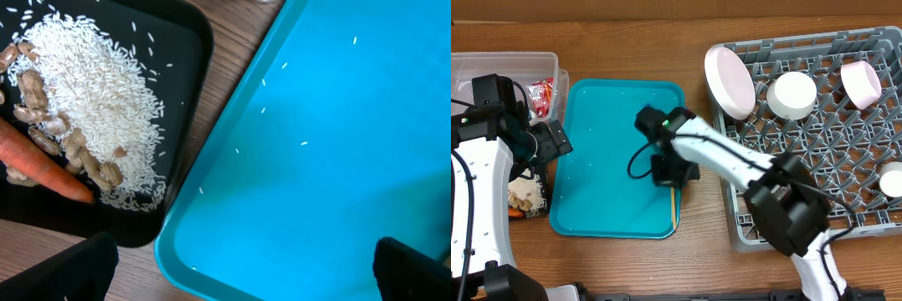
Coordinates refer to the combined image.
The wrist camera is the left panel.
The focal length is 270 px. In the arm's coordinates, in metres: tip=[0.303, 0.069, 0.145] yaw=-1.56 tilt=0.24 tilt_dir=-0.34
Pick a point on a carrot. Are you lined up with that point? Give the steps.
Carrot: pixel (37, 159)
Going straight down, the gripper lands at: (231, 150)
Offset right in the picture ~ -0.153 m
Offset up in the picture ~ -0.001 m
Picture right, in the arm's axes = (cos(yaw), sin(yaw)) = (cos(-1.56), sin(-1.56)) = (0.011, -1.000)
Picture up, in the arm's axes = (-sin(yaw), cos(yaw)) = (1.000, 0.011)
Move = offset right * picture right + offset up * picture up = -0.153 * (0.011, -1.000) + (-0.001) * (1.000, 0.011) = (-0.003, 0.153) m
Target = tip + move = (0.303, 0.069) + (-0.003, 0.153) = (0.300, 0.222) m
Distance to move = sqrt((-0.003)**2 + 0.153**2) = 0.153 m
Lined up (within 0.02 m)? 0.153 >= 0.02, so no
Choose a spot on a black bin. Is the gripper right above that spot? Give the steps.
Black bin: pixel (183, 33)
Going straight down, the gripper lands at: (231, 150)
Offset right in the picture ~ -0.037 m
Offset up in the picture ~ 0.095 m
Picture right, in the arm's axes = (cos(yaw), sin(yaw)) = (cos(-1.56), sin(-1.56)) = (0.011, -1.000)
Picture up, in the arm's axes = (-sin(yaw), cos(yaw)) = (1.000, 0.011)
Move = offset right * picture right + offset up * picture up = -0.037 * (0.011, -1.000) + 0.095 * (1.000, 0.011) = (0.095, 0.038) m
Target = tip + move = (0.303, 0.069) + (0.095, 0.038) = (0.398, 0.107) m
Distance to move = sqrt(0.095**2 + 0.038**2) = 0.102 m
Lined up (within 0.02 m)? 0.102 >= 0.02, so no
